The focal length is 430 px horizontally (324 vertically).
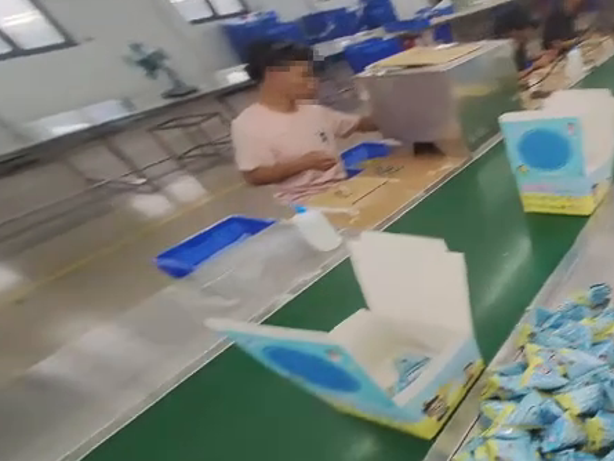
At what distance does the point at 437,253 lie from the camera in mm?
610

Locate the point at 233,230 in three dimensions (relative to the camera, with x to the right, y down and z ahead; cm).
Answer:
(-25.0, 1.5, 195.1)

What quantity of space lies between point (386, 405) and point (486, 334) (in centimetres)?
94.5

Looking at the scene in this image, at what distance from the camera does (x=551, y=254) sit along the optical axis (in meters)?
1.24

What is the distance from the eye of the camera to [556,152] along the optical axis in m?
1.01

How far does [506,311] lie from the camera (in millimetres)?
1368

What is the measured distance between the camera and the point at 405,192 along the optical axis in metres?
1.69

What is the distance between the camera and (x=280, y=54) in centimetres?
187.4

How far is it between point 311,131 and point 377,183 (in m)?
0.40

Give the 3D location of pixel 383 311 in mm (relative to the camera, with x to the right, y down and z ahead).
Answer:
(118, 185, 781)

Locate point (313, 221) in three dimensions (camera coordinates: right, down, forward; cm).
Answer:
(1.8, -3.3, 133.1)

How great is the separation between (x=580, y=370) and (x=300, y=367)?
0.41 m

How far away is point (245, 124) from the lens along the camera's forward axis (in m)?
2.00

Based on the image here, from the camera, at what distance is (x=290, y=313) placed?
122.8cm

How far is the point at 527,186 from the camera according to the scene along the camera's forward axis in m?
1.15
